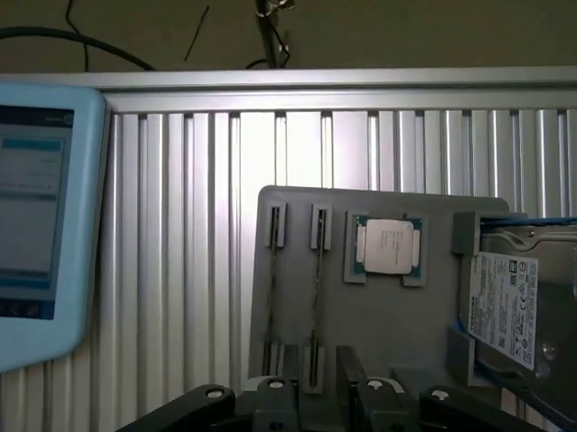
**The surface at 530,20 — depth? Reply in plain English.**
In this image, the depth of the surface at 530,20 is roughly 1.206 metres.

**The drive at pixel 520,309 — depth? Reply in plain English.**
In this image, the depth of the drive at pixel 520,309 is roughly 0.208 metres.

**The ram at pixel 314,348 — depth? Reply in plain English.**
In this image, the depth of the ram at pixel 314,348 is roughly 0.275 metres.

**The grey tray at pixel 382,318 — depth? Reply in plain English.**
In this image, the depth of the grey tray at pixel 382,318 is roughly 0.294 metres.

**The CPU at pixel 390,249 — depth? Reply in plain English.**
In this image, the depth of the CPU at pixel 390,249 is roughly 0.283 metres.

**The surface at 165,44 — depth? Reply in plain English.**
In this image, the depth of the surface at 165,44 is roughly 1.228 metres.

